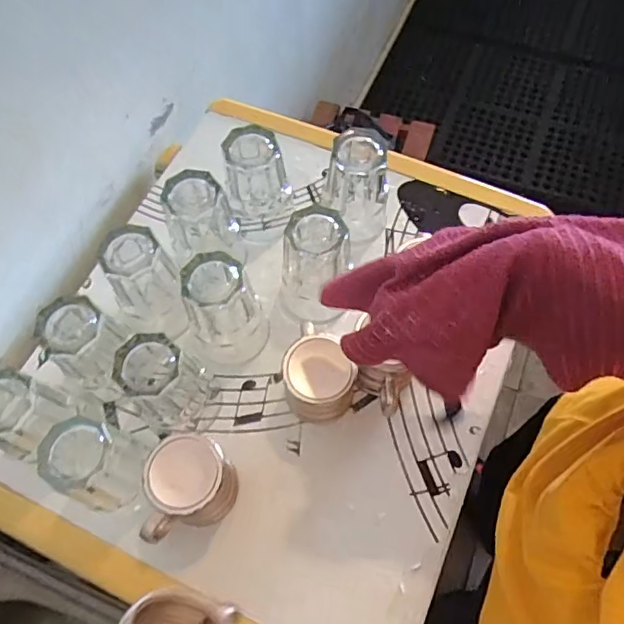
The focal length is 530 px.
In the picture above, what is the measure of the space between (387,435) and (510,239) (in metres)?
0.309

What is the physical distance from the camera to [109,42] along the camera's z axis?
160.9cm

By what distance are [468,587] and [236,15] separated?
5.251ft

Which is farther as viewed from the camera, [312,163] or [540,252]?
[312,163]

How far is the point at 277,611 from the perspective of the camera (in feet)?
1.682

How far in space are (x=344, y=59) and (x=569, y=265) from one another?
60.29 inches

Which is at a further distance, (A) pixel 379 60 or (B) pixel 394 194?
(A) pixel 379 60

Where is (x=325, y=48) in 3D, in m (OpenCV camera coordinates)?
(0.041, -0.786, 1.593)

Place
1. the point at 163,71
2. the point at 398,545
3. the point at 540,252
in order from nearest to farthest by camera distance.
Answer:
the point at 540,252 → the point at 398,545 → the point at 163,71

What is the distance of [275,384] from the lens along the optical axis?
609mm

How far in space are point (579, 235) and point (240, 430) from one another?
398 millimetres

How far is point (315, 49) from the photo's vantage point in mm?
1594

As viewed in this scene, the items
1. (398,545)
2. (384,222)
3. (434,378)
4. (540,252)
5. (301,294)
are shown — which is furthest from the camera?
(384,222)

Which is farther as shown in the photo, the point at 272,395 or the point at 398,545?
the point at 272,395

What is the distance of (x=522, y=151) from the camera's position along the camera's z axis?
72.60 inches

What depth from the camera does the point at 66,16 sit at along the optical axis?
1473 millimetres

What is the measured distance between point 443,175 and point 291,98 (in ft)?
3.924

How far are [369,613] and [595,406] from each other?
28.8cm

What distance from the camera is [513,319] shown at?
368 millimetres

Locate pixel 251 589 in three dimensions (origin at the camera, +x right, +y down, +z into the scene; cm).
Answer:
(-5.9, 27.1, 52.1)

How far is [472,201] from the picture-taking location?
717 millimetres

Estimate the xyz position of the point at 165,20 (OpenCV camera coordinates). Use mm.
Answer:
(-416, -832, 1519)

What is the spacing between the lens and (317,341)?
53.7 centimetres
